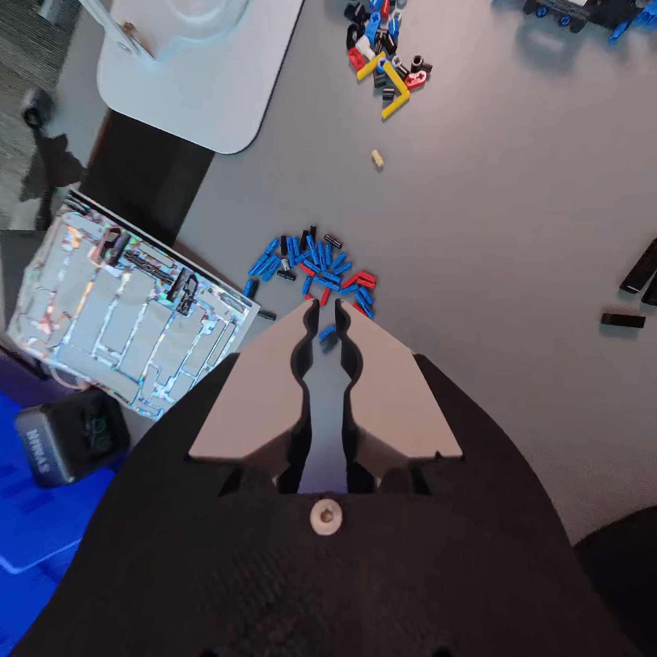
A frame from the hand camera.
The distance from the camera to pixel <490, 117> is 7.8 inches.
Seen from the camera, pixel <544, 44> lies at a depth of 7.4 inches.
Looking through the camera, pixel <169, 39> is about 9.1 inches away.
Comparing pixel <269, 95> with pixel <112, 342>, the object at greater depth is pixel <112, 342>.
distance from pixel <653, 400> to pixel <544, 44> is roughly 10.2 inches
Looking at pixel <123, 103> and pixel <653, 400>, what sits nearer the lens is pixel <653, 400>.
